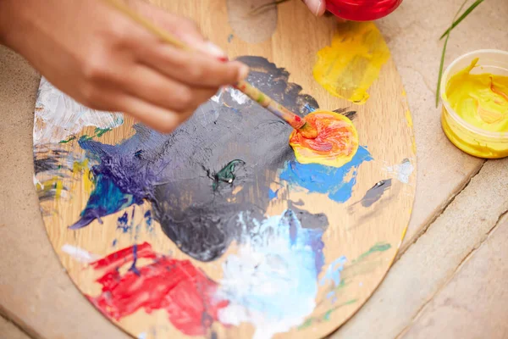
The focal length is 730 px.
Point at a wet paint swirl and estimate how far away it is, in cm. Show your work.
Pixel: (327, 140)
Edge pixels: (293, 148), (357, 133)
Apparent size = √((357 − 293)² + (148 − 133)²) = 66 px
Actual size ≈ 4.9 cm
Depth = focal length × actual size / apparent size = 730 × 4.9 / 66 = 54.2 cm
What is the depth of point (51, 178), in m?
0.524
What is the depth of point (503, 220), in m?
0.552
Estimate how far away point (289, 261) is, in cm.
50.5
